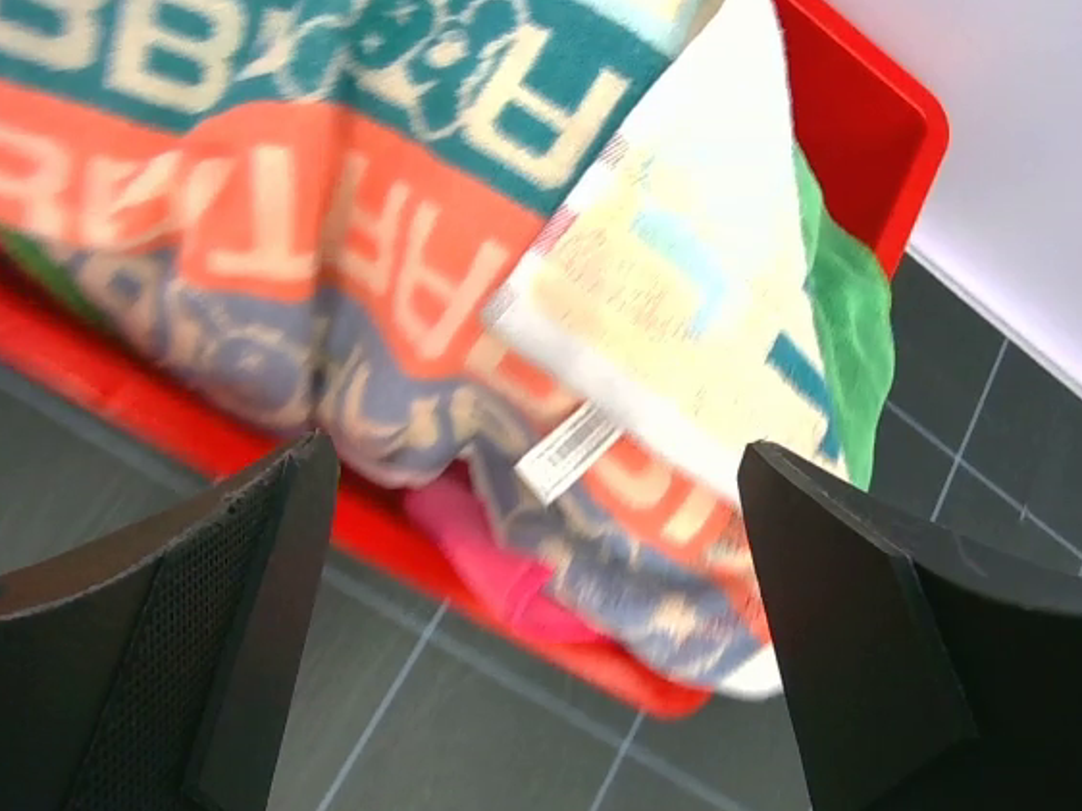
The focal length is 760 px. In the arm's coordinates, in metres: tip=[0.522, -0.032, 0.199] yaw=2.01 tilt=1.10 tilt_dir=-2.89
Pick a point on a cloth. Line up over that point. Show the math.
Cloth: pixel (507, 578)
Going straight down, the gripper lands at: (421, 486)
Gap right in the image ≈ 0.020 m
Gap up in the image ≈ -0.029 m
Image right, in the arm's axes = (cos(yaw), sin(yaw)) = (cos(2.01), sin(2.01)) = (-0.425, 0.905)
Image up, in the arm's axes = (-sin(yaw), cos(yaw)) = (-0.905, -0.425)
Move = gap right · image right + gap up · image up = 0.020 · (-0.425, 0.905) + (-0.029) · (-0.905, -0.425) = (0.018, 0.030) m
Target = tip + move = (0.522, -0.032) + (0.018, 0.030) = (0.540, -0.002) m
Distance to move = √(0.018² + 0.030²) = 0.035 m
Lined up before moving (within 0.02 m)? 0.035 ≥ 0.02, so no
